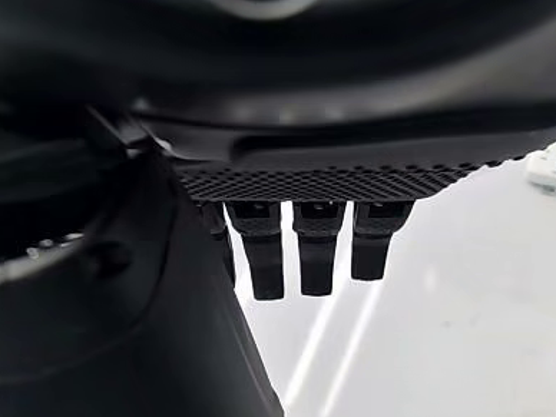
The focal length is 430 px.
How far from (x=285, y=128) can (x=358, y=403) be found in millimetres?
462

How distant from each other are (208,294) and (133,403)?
0.019 metres

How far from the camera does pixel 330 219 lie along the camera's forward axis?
162mm

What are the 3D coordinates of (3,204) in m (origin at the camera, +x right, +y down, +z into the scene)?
(-0.033, 0.000, 0.055)

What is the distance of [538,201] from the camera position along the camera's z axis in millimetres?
502

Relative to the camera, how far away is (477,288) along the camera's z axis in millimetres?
478

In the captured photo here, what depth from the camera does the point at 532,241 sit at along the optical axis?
0.484 metres

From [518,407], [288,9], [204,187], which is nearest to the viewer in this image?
[288,9]

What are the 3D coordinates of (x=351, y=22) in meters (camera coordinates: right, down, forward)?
(0.008, -0.021, 0.051)

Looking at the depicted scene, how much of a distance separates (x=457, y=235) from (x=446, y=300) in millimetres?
82

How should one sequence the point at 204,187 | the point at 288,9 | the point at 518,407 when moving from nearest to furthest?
the point at 288,9 < the point at 204,187 < the point at 518,407

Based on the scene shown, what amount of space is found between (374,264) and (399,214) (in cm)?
4.4

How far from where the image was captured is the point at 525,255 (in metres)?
0.479

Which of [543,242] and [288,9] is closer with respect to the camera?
[288,9]

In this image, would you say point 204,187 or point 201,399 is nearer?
point 201,399

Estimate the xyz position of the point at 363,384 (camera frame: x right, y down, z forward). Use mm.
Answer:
(96, 198, 463)

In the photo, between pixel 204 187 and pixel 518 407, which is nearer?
pixel 204 187

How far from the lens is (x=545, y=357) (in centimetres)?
42.6

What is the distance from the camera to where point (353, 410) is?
45.3 cm

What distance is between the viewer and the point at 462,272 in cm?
49.1

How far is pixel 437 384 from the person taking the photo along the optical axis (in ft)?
1.452

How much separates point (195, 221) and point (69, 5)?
33 millimetres
